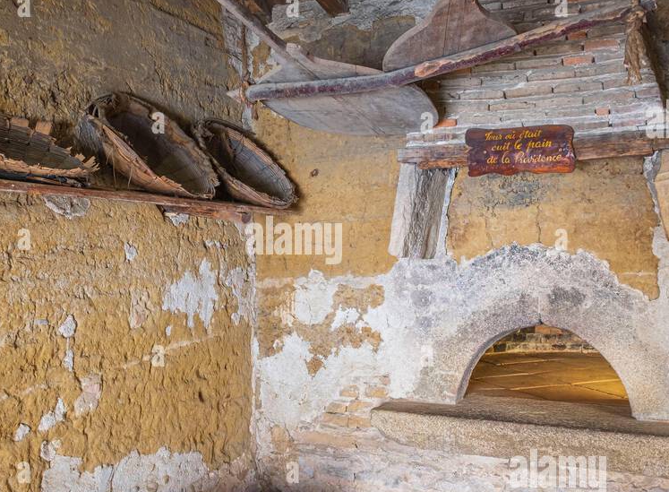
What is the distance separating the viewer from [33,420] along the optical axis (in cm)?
243

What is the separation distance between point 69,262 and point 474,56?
187 centimetres

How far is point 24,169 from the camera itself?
6.85ft

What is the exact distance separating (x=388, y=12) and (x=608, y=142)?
1.61 metres

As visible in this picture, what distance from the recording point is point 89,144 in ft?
8.96

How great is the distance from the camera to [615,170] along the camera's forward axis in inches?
127

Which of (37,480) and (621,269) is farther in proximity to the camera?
(621,269)

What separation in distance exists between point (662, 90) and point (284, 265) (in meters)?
2.21

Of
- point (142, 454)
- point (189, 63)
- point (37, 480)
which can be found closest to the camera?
point (37, 480)

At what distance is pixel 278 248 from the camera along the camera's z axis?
393cm

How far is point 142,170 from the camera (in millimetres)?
2565

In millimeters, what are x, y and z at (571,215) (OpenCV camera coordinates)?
(1206, -149, 3298)

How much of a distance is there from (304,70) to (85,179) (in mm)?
1047

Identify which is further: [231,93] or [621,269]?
[231,93]

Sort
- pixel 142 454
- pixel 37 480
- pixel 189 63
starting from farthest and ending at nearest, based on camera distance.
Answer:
pixel 189 63 > pixel 142 454 > pixel 37 480

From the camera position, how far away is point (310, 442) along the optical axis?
3.76 metres

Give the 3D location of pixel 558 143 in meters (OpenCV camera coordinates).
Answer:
(0.97, -0.44, 2.82)

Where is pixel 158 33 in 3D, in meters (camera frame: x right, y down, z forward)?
(-0.95, -1.13, 3.36)

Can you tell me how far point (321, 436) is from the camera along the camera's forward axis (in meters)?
3.73

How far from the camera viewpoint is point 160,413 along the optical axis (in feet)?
10.2

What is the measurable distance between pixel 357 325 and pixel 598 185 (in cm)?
148

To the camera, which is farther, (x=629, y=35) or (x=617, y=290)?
(x=617, y=290)

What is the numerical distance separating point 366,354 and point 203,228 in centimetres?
120
